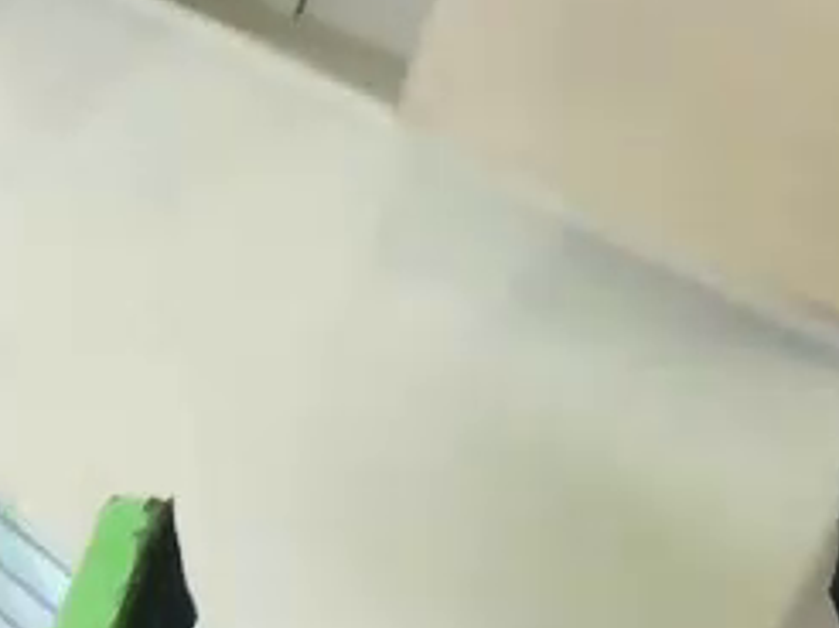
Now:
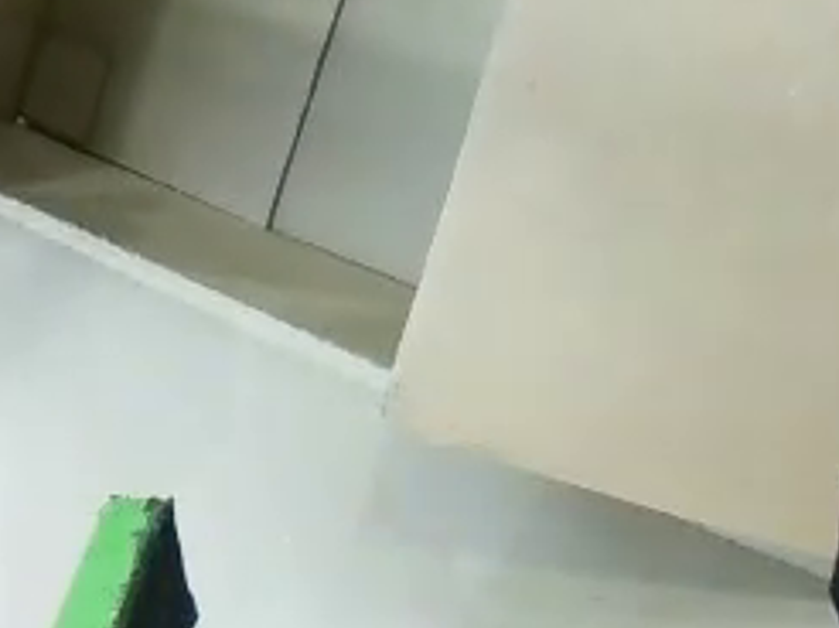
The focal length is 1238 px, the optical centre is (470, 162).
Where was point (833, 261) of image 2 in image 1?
[829, 5]
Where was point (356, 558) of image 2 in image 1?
[361, 284]
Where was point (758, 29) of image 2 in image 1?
out of view
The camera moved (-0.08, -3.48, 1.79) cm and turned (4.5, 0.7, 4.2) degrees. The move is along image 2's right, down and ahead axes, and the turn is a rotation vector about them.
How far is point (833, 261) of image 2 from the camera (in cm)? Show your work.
Match in image 1: (829, 5)
Lens distortion: too large to triangulate
Depth ≈ 21.9 cm
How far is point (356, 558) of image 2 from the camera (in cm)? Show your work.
Match in image 1: (361, 284)
Lens distortion: too large to triangulate
Depth ≈ 26.4 cm
